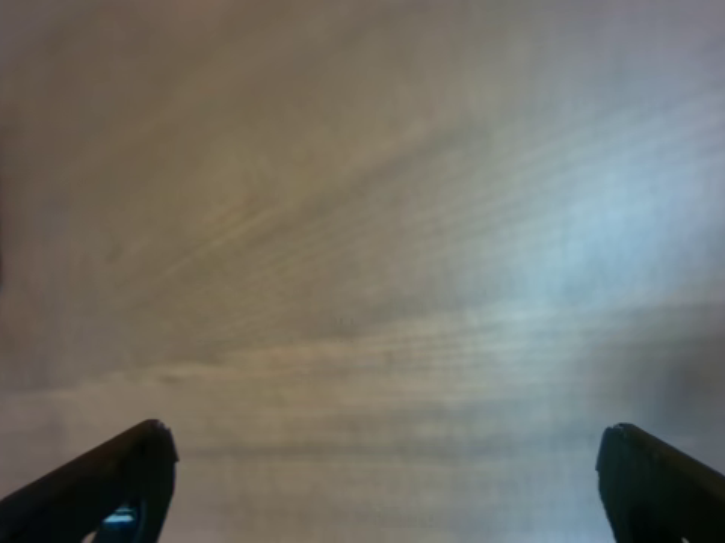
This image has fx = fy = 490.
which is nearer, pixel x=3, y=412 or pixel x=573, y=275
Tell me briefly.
Looks like pixel x=573, y=275.

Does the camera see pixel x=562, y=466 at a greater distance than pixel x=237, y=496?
no

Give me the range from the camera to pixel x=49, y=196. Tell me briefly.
About 0.555 m.

